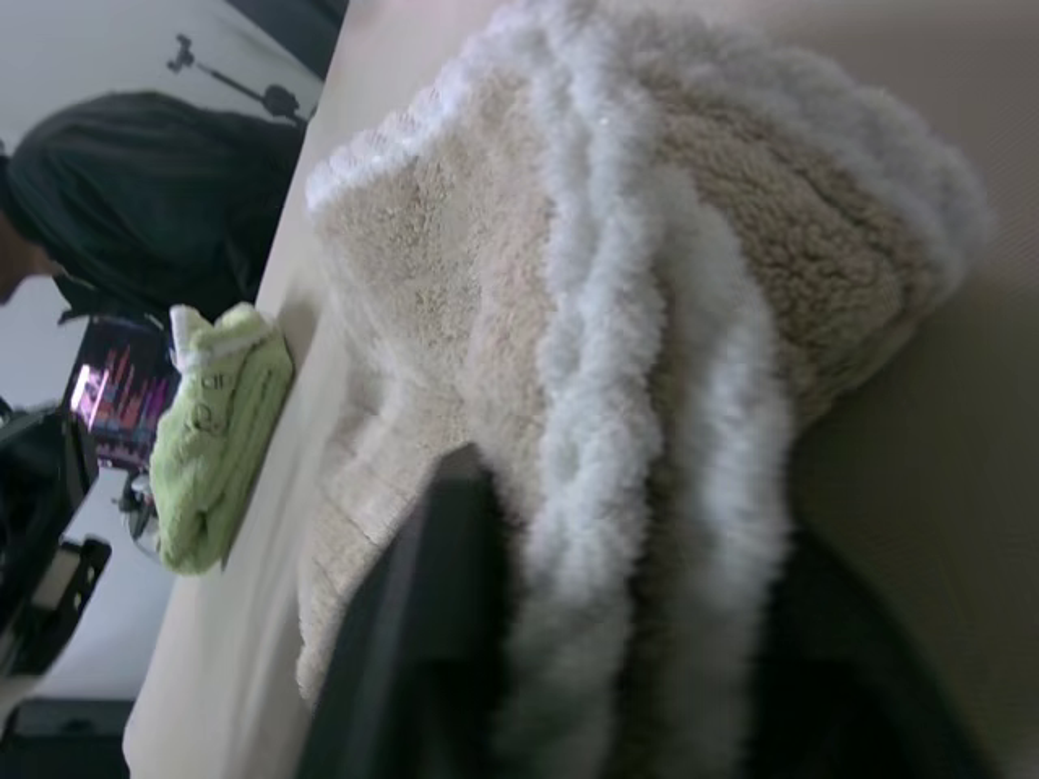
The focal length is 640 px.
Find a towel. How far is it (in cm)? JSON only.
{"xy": [218, 422], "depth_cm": 38.3}
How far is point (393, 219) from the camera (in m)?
0.109
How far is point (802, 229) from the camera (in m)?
0.065
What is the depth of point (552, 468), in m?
0.062
